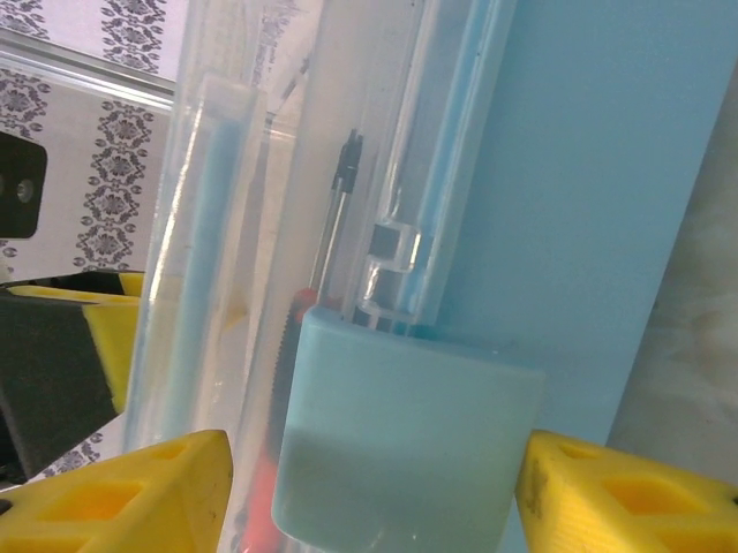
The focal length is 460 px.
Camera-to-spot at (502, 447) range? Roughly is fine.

82 mm

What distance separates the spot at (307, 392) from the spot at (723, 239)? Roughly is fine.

135 mm

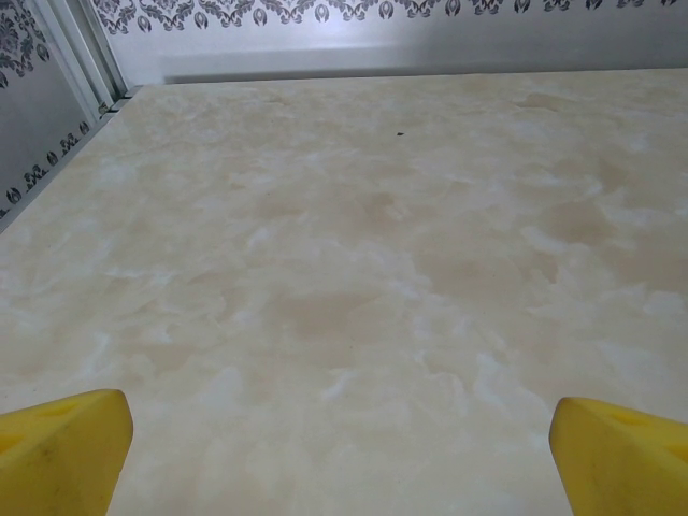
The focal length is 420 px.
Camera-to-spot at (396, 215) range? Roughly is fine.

248 mm

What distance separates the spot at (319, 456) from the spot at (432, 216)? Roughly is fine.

146 mm

